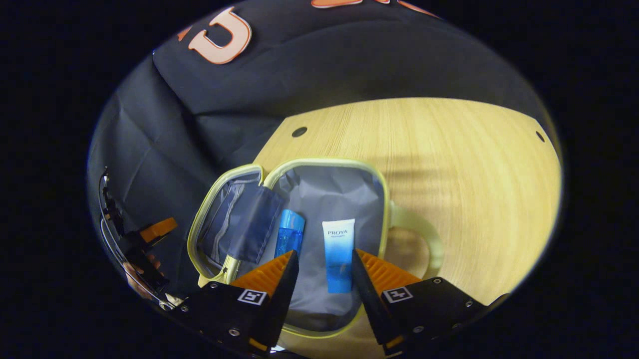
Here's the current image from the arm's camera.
The range from the camera to the wooden table at pixel <449, 149> is 9.3 in.
Between the spot at <276, 110> and the spot at <454, 234>, the more distant from the lens is the spot at <276, 110>.
Comparing the spot at <306, 141> and the blue bottle at pixel <289, 233>, the smaller distance from the camera belongs to the blue bottle at pixel <289, 233>.
